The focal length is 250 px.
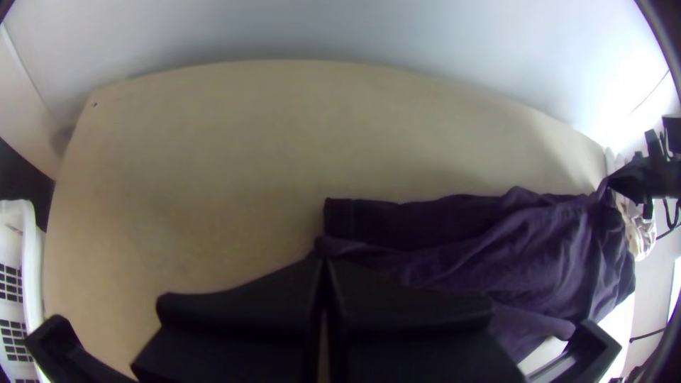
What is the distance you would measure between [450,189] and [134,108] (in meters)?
0.306

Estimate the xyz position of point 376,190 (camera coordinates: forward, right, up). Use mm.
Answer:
(175, 38, 4)

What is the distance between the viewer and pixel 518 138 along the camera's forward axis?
8.94 inches

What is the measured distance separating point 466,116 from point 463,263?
163mm

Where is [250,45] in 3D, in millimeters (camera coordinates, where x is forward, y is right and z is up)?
(282, -102, 209)

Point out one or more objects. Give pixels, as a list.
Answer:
- t-shirt [540,248]

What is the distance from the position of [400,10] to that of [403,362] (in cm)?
35.5

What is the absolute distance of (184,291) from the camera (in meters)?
0.134

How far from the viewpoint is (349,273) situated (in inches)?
2.88

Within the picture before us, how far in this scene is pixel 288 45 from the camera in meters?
0.290

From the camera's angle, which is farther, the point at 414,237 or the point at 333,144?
the point at 333,144

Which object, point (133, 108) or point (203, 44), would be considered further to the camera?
point (203, 44)

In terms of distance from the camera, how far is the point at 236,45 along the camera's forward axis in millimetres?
278

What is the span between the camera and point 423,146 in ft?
0.643

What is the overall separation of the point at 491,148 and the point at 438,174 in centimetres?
9.0

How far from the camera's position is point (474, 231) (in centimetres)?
15.4

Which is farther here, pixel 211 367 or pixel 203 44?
pixel 203 44

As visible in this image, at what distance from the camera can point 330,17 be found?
25.4 centimetres
